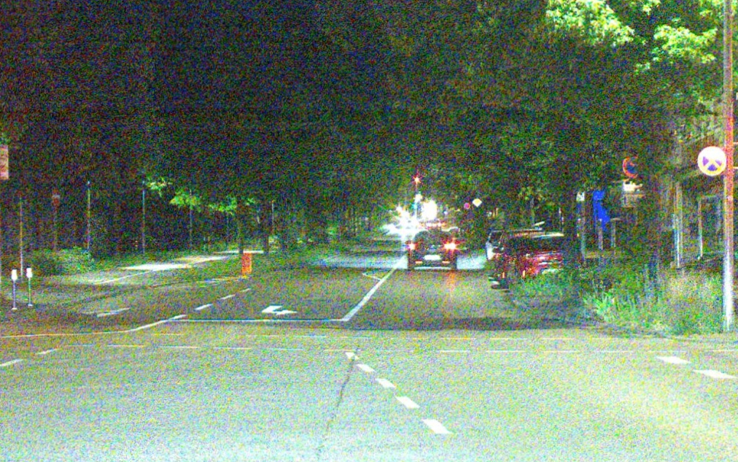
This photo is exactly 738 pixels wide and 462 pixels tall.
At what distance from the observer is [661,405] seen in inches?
880

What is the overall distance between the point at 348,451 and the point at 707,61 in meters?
25.8

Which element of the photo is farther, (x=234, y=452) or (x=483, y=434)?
(x=483, y=434)

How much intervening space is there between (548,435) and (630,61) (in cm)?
2181

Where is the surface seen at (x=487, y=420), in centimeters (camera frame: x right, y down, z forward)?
(97, 153, 2034)

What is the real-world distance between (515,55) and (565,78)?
3.41ft

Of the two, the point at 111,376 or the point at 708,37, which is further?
the point at 708,37

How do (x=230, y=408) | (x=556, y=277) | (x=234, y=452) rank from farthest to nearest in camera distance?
(x=556, y=277) → (x=230, y=408) → (x=234, y=452)

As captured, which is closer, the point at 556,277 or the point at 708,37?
the point at 708,37

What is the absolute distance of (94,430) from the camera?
61.9 feet

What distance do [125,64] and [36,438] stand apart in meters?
53.3

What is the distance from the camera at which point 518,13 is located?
4098 cm

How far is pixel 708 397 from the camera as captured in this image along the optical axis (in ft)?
76.1

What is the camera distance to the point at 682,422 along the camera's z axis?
67.5 ft

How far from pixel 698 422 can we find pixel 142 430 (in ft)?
15.8

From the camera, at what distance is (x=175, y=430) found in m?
18.9

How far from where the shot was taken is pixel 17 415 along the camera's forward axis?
66.8 ft

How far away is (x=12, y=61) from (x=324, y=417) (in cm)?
4242

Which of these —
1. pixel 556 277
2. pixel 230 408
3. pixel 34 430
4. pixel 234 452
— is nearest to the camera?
pixel 234 452

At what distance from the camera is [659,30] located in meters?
39.9

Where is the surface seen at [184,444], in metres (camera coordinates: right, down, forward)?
(-1.30, 1.49, 17.59)

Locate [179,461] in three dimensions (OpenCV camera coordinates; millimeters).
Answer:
(-1236, 1499, 16319)

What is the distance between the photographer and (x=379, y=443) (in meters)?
17.9
